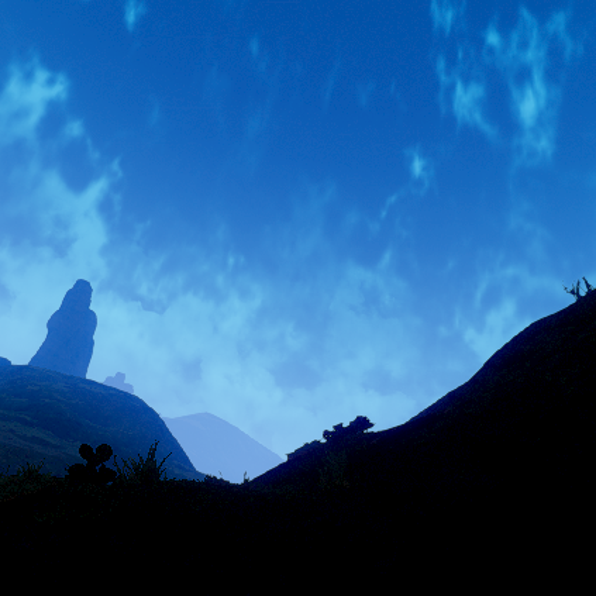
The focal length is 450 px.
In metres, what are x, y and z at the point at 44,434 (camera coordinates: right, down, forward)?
(-29.90, 15.96, 49.05)

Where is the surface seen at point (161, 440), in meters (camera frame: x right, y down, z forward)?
(-22.54, 23.15, 70.28)

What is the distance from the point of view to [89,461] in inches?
160

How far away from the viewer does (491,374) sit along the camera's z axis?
898 centimetres

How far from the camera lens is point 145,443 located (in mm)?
64971

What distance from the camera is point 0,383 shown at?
65.3 meters

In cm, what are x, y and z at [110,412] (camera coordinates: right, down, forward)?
(-3001, 1805, 6782)

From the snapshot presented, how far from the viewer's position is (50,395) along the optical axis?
62.4 metres

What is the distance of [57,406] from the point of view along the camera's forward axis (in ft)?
192

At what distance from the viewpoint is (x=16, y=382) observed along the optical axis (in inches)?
2558

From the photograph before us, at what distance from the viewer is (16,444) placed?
38.6 m

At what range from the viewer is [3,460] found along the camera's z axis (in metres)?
30.9
